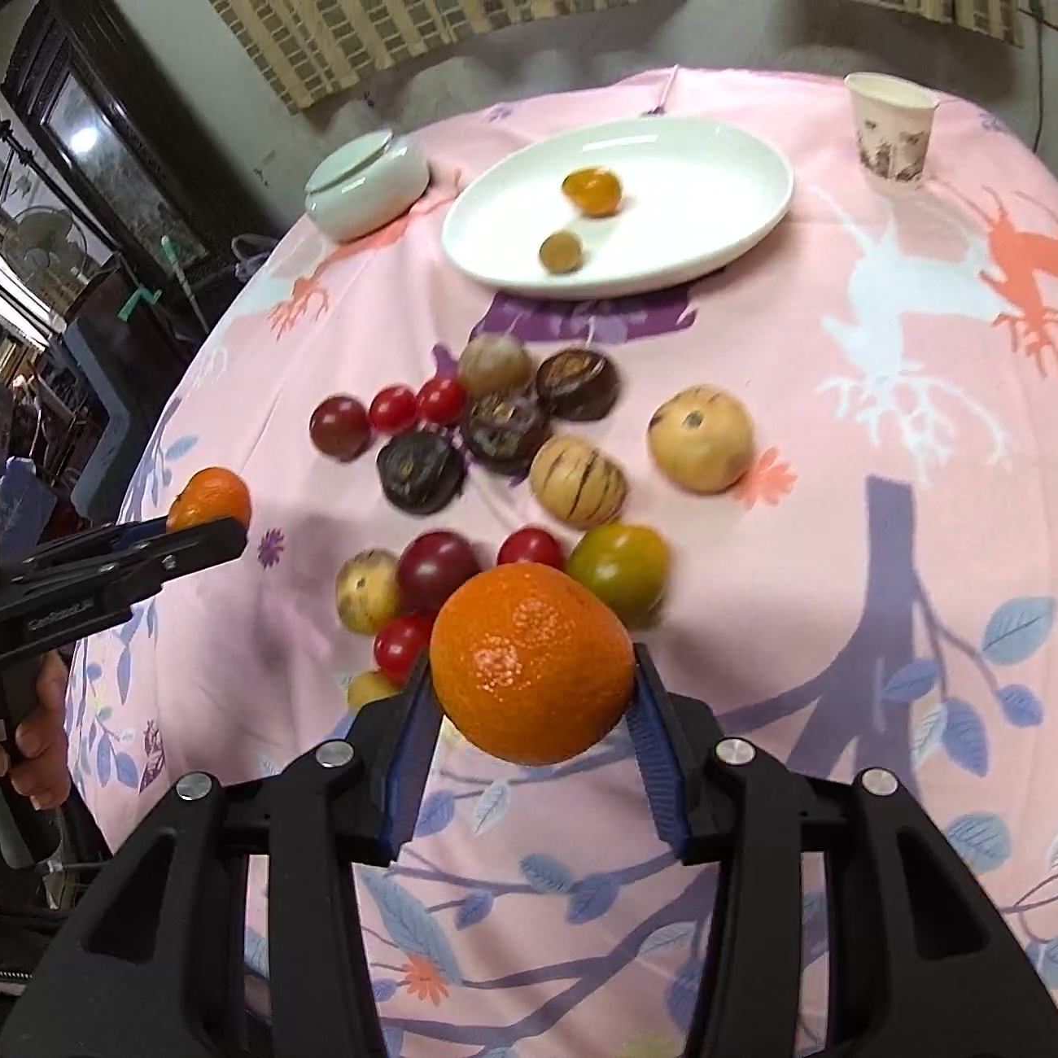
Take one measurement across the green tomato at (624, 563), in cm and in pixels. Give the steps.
Physical size ≈ 3.8 cm
Edge pixels: (589, 531), (663, 598)
Size in the image = √((663 - 589)² + (598 - 531)²) = 100 px
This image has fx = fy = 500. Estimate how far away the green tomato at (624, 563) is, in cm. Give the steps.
Depth = focal length × physical size / size in the image = 500 × 3.8 / 100 = 19.0 cm
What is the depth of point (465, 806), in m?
0.191
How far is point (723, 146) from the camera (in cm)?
28.9
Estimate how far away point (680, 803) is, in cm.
6.7
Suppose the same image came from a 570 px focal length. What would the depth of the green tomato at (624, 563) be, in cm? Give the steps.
Depth = focal length × physical size / size in the image = 570 × 3.8 / 100 = 21.7 cm
